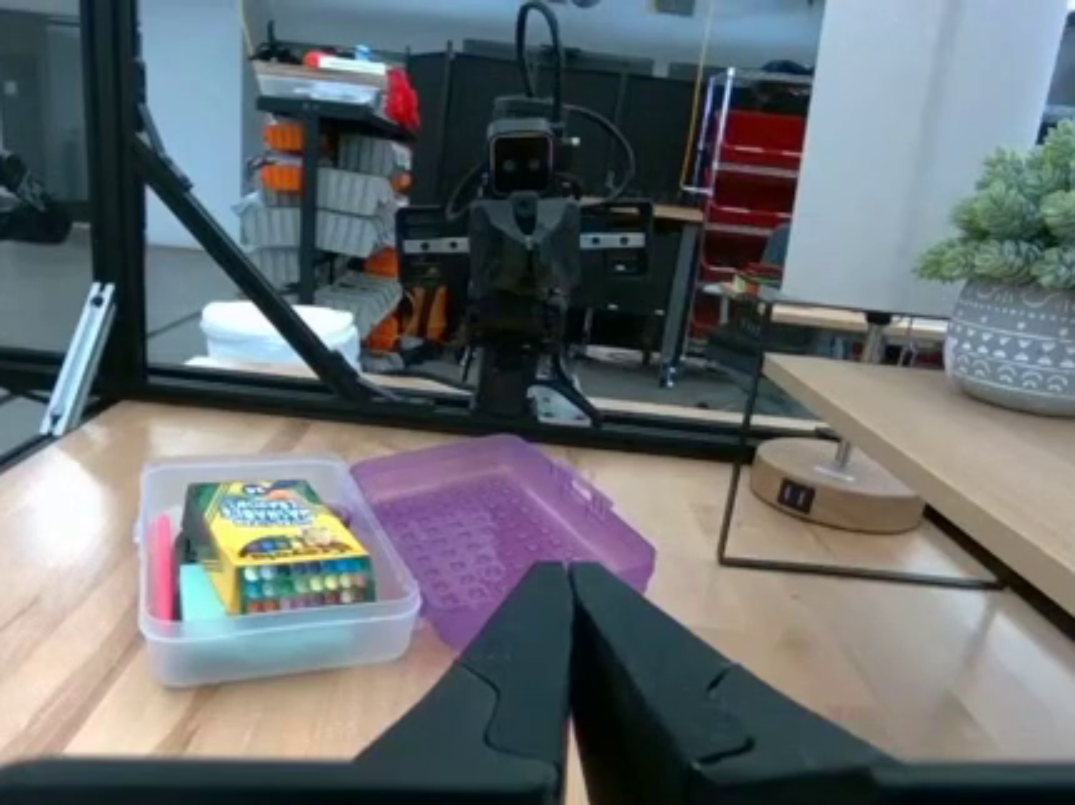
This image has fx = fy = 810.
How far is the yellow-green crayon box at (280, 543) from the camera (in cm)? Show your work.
Real span ~ 8.9 cm
Edge pixels: (190, 551), (355, 537)
Span in pixels = sqrt((355 - 190)**2 + (551 - 537)**2) = 166 px
Distance = focal length * real span / span in pixels = 810 * 8.9 / 166 = 43.4 cm
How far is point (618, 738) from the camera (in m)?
0.078
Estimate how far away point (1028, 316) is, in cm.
39.4
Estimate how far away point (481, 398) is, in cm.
75.5
